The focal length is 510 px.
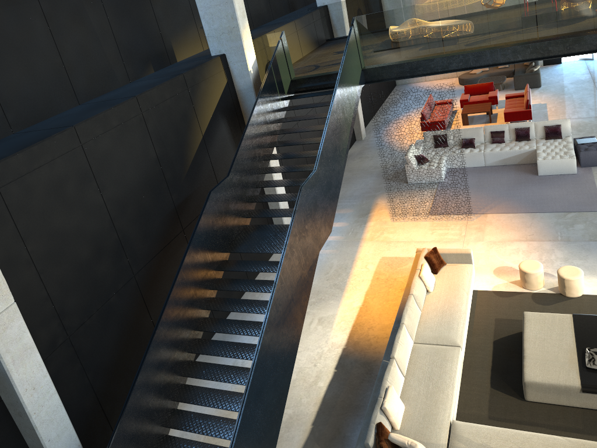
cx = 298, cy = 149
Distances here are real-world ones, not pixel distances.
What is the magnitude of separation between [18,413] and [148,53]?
6.99 m

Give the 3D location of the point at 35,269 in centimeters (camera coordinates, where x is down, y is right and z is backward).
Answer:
(157, -342, -666)

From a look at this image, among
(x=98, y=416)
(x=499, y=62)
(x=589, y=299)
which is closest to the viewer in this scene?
(x=98, y=416)

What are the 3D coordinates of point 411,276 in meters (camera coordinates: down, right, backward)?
(2.30, 2.04, -9.23)

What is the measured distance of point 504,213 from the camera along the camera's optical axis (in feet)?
38.0

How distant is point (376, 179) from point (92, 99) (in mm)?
8419

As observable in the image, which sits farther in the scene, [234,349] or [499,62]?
[499,62]

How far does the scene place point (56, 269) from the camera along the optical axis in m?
6.92

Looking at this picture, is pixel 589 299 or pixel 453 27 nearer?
pixel 589 299

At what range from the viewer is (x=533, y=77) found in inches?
749

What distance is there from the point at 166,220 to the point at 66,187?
2.16 meters

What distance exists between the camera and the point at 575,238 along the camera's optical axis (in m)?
10.1

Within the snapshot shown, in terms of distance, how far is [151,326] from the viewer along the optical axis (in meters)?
8.46

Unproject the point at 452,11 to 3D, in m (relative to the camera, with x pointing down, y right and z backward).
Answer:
(-7.24, 8.10, -26.99)

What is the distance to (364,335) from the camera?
8997 mm

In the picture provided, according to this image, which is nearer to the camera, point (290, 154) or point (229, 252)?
point (229, 252)

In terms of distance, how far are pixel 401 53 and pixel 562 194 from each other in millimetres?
8392

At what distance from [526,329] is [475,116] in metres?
11.2

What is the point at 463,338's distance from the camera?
794 cm

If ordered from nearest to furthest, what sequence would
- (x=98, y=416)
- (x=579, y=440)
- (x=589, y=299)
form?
(x=579, y=440)
(x=98, y=416)
(x=589, y=299)

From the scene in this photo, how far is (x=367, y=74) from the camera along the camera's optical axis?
37.0 ft

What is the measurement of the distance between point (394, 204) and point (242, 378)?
22.9 feet

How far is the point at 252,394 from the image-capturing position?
20.6 feet
